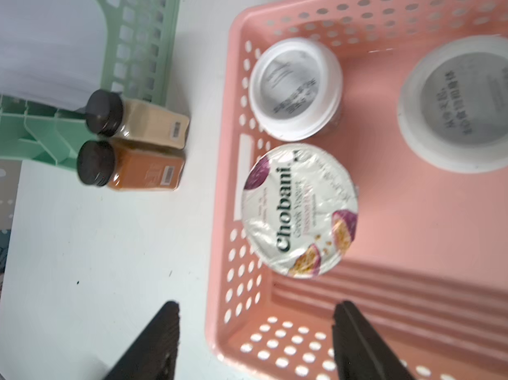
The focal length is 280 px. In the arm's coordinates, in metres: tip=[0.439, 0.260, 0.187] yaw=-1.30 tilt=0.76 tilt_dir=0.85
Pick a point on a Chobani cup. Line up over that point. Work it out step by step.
Chobani cup: pixel (299, 191)
Going straight down, the gripper lands at: (331, 259)
Error right in the picture ≈ -0.023 m
Error up in the picture ≈ 0.045 m
Picture right, in the arm's axes = (cos(yaw), sin(yaw)) = (cos(-1.30), sin(-1.30)) = (0.267, -0.964)
Picture up, in the arm's axes = (-sin(yaw), cos(yaw)) = (0.964, 0.267)
Move = error right × picture right + error up × picture up = -0.023 × (0.267, -0.964) + 0.045 × (0.964, 0.267) = (0.037, 0.034) m
Target = tip + move = (0.439, 0.260) + (0.037, 0.034) = (0.476, 0.294) m
Length of the move = √(0.037² + 0.034²) = 0.050 m
Lined up before the move (within 0.02 m)? 0.050 ≥ 0.02, so no
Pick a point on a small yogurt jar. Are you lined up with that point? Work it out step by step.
Small yogurt jar: pixel (297, 72)
Going straight down, the gripper lands at: (331, 259)
Error right in the picture ≈ -0.016 m
Error up in the picture ≈ 0.124 m
Picture right, in the arm's axes = (cos(yaw), sin(yaw)) = (cos(-1.30), sin(-1.30)) = (0.267, -0.964)
Picture up, in the arm's axes = (-sin(yaw), cos(yaw)) = (0.964, 0.267)
Move = error right × picture right + error up × picture up = -0.016 × (0.267, -0.964) + 0.124 × (0.964, 0.267) = (0.115, 0.049) m
Target = tip + move = (0.439, 0.260) + (0.115, 0.049) = (0.554, 0.309) m
Length of the move = √(0.115² + 0.049²) = 0.125 m
Lined up (within 0.02 m)? 0.125 ≥ 0.02, so no
